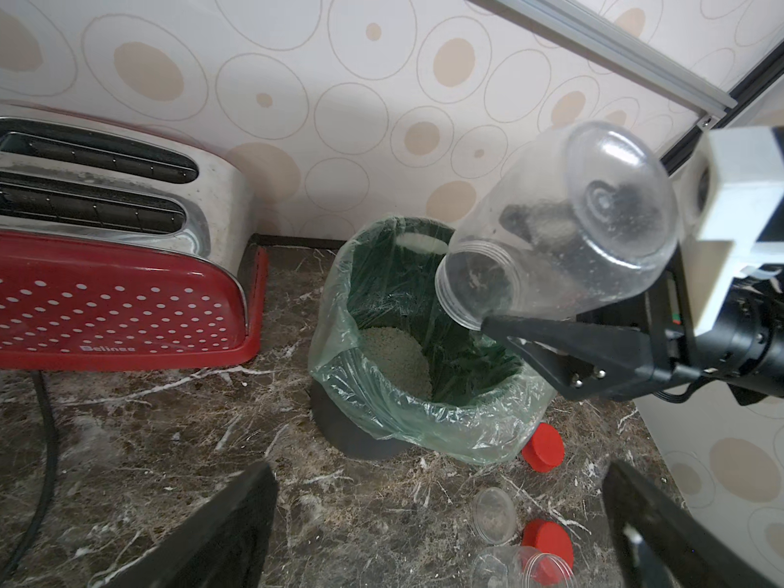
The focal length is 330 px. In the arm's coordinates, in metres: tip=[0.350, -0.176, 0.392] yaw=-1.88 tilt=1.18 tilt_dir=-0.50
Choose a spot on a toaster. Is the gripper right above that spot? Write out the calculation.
Toaster: at (120, 266)
Going straight down, the gripper lands at: (299, 547)
Error right in the picture ≈ -0.201 m
Error up in the picture ≈ 0.167 m
Picture right, in the arm's axes = (cos(yaw), sin(yaw)) = (cos(-1.88), sin(-1.88)) = (-0.304, -0.953)
Picture up, in the arm's axes = (-sin(yaw), cos(yaw)) = (0.953, -0.304)
Move = error right × picture right + error up × picture up = -0.201 × (-0.304, -0.953) + 0.167 × (0.953, -0.304) = (0.220, 0.141) m
New position = tip + move = (0.350, -0.176) + (0.220, 0.141) = (0.570, -0.035) m
Length of the move = √(0.220² + 0.141²) = 0.261 m
Lined up (within 0.02 m)? 0.261 ≥ 0.02, so no
